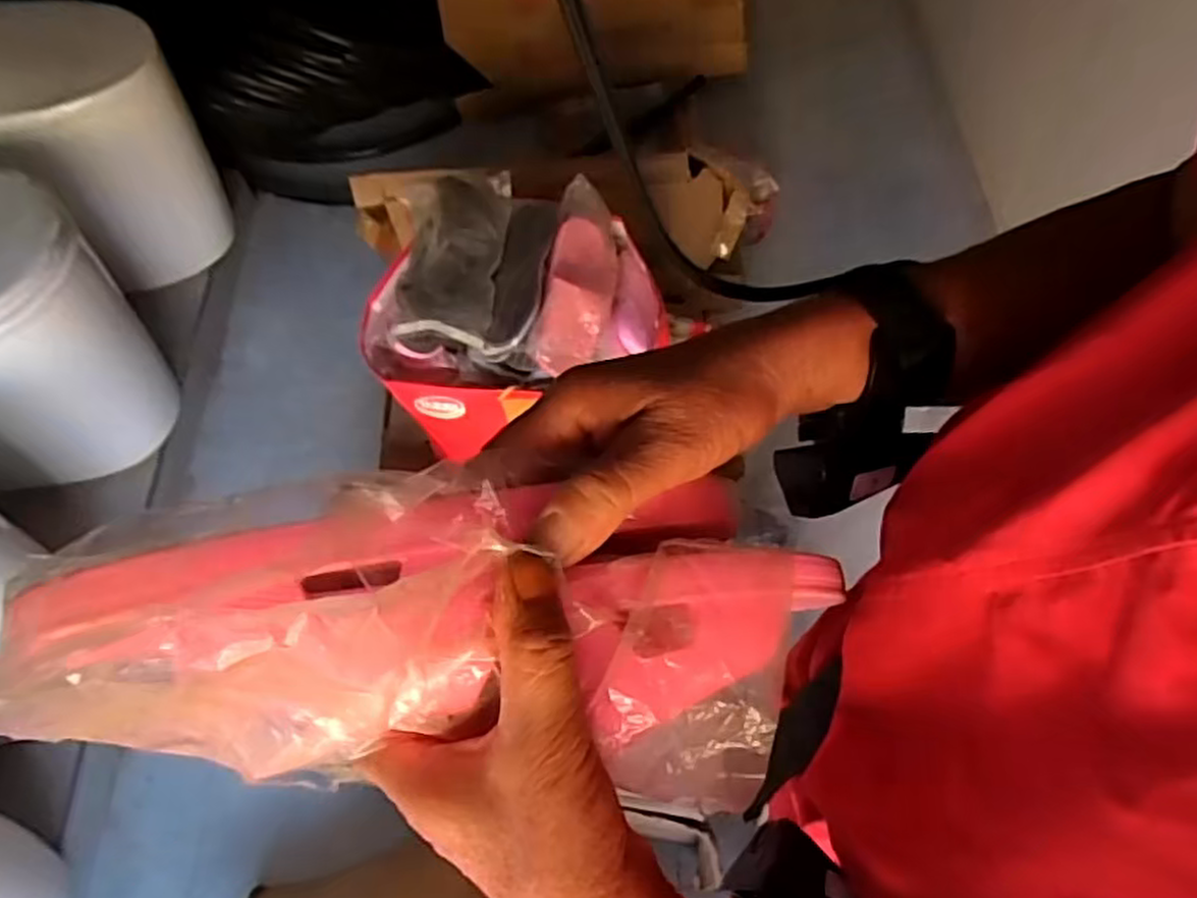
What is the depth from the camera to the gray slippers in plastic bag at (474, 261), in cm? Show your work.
Opposite edges: (501, 177), (458, 366)
Physical size parallel to the image plane ≈ 27.7 cm
Size in the image = sqrt((501 - 458)^2 + (366 - 177)^2) = 194 px
Focal length ≈ 760 px
Distance = focal length * physical size / size in the image = 760 * 27.7 / 194 = 108.5 cm
